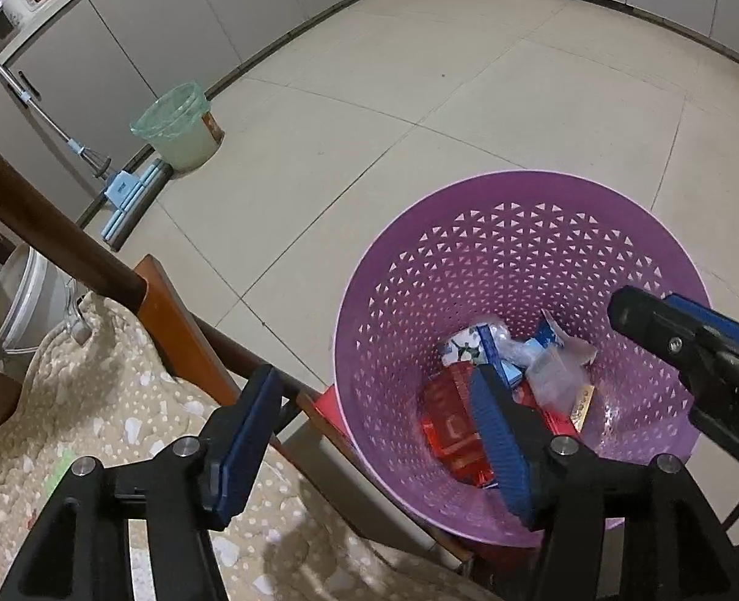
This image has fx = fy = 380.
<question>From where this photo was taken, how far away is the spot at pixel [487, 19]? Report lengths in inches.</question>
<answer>Its depth is about 42.6 inches.</answer>
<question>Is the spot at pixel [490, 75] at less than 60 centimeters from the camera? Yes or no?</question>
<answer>No.</answer>
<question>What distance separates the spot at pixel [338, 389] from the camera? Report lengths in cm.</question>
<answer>18.1 centimeters.</answer>
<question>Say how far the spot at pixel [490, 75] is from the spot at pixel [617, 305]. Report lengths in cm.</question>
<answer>About 105.8 centimeters apart.</answer>
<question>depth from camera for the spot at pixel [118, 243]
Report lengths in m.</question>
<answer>It's 1.007 meters away.</answer>
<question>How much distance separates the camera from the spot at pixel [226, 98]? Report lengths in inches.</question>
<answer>Approximately 49.5 inches.</answer>
